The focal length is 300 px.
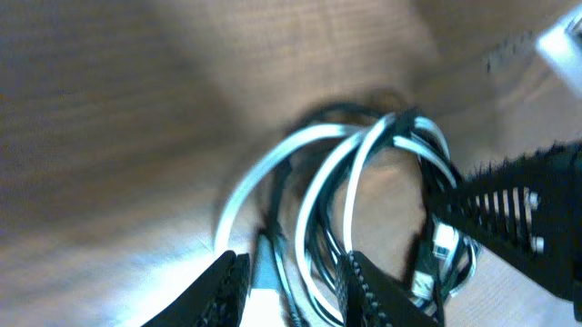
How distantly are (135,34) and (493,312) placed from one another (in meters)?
0.305

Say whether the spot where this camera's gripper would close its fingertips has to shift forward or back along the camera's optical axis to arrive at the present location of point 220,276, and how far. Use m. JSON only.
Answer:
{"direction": "back", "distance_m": 0.021}

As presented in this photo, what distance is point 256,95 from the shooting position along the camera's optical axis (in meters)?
0.153

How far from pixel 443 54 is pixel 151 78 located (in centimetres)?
19.3

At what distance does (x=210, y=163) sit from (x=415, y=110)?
13.9 centimetres

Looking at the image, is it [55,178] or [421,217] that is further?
[421,217]

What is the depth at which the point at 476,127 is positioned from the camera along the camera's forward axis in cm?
22.6

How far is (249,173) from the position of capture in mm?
150

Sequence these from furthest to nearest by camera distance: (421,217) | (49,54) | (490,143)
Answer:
(490,143) → (421,217) → (49,54)

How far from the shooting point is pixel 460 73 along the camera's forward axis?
0.716ft

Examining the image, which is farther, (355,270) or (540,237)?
(540,237)

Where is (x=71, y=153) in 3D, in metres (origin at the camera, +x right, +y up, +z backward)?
(-0.091, 0.004, -0.119)

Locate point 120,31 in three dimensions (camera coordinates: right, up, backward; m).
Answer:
(-0.075, 0.058, -0.127)

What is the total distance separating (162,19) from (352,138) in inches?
4.30

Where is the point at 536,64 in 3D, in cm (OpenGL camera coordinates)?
(21.8, 8.9, -26.1)

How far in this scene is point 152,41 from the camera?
13.2 cm

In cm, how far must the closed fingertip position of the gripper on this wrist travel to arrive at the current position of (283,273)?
6.2

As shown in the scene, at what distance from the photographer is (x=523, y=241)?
0.145 m

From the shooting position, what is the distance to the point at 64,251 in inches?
4.65

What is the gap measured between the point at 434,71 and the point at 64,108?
0.216 metres

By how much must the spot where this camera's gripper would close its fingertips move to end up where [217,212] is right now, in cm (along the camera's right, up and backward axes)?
(-3.6, 1.0, -4.9)

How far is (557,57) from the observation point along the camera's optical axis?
0.123 metres

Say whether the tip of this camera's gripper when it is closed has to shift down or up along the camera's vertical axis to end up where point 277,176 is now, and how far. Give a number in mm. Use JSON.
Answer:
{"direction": "up", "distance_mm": 27}

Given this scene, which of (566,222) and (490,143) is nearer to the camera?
(566,222)

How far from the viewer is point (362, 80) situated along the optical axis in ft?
0.593

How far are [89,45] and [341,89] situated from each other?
0.125m

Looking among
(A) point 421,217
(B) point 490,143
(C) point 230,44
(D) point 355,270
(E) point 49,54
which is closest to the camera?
(D) point 355,270
